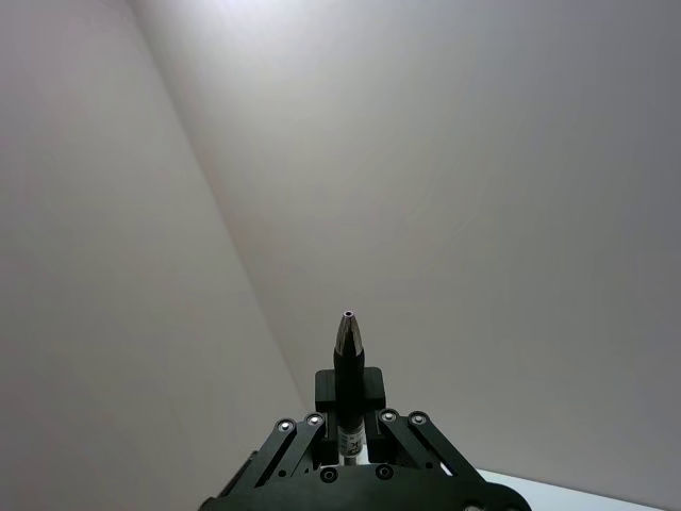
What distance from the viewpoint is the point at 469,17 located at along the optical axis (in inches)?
16.60

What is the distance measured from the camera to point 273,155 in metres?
0.72

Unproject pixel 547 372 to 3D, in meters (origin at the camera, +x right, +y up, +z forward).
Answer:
(0.251, -0.140, 0.501)

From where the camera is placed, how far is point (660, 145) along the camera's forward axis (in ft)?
1.15

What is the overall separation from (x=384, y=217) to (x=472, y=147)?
17.2 cm

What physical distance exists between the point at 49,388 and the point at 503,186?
0.64 metres

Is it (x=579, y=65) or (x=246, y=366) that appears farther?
(x=246, y=366)

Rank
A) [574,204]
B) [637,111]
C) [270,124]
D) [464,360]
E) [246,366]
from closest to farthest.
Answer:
[637,111] → [574,204] → [464,360] → [270,124] → [246,366]

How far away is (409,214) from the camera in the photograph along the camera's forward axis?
1.881ft

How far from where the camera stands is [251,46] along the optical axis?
2.134ft

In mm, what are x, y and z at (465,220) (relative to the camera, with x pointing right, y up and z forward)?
(155, 43, 514)

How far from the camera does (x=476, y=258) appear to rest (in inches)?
20.49

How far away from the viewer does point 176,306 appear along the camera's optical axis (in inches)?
28.44

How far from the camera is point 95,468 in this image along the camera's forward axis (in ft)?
1.94

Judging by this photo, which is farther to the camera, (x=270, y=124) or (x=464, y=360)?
(x=270, y=124)

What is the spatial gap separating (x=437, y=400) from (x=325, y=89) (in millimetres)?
499

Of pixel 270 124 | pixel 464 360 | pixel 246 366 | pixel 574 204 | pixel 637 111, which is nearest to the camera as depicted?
pixel 637 111

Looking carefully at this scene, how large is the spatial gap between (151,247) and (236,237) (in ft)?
0.62

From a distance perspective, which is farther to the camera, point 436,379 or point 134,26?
point 134,26

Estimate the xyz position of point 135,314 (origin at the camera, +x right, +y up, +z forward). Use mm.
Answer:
(-324, -94, 666)

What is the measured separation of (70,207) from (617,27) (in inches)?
27.31

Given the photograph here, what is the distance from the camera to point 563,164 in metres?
0.41

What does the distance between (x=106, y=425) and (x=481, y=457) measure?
1.841 feet
